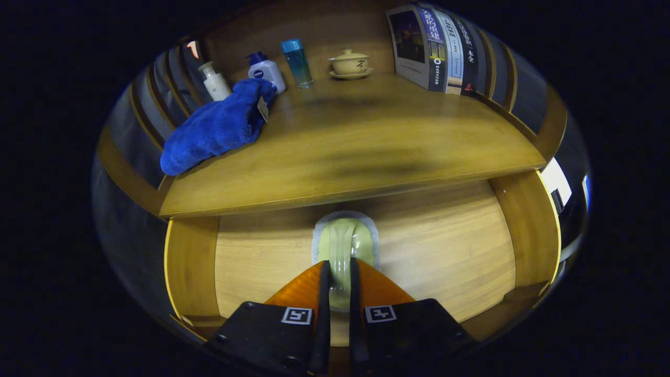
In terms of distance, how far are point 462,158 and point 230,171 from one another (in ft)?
0.786

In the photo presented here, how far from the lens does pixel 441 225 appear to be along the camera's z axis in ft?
0.667

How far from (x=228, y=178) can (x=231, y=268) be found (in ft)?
0.572

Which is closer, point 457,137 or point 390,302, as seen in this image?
point 390,302

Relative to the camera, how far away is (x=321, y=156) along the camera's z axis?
5.95 inches

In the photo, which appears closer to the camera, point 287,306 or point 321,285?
point 287,306

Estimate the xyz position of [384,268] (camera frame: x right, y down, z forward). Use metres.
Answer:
(0.056, 0.102, 0.188)

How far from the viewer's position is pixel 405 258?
0.190 metres

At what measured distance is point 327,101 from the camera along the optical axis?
0.224 metres

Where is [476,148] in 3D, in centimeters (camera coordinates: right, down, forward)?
(14.0, -5.5, 12.7)

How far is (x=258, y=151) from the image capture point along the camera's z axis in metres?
0.175

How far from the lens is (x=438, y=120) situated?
0.159 m

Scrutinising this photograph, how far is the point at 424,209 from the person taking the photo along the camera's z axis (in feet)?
0.717

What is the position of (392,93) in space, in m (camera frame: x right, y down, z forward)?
(0.084, -0.186, 0.217)

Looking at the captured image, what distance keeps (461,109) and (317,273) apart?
0.967 ft

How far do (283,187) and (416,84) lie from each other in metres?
0.328

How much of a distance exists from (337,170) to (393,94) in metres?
0.194

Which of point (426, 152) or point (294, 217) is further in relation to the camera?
point (294, 217)

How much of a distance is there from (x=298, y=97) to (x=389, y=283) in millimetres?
337

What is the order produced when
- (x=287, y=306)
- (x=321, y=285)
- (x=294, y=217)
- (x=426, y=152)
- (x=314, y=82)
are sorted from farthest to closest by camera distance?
(x=314, y=82) → (x=294, y=217) → (x=426, y=152) → (x=321, y=285) → (x=287, y=306)

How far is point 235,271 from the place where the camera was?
21.0 cm

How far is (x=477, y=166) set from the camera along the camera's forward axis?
11.6 centimetres

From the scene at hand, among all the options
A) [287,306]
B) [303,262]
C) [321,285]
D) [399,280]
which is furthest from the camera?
[303,262]
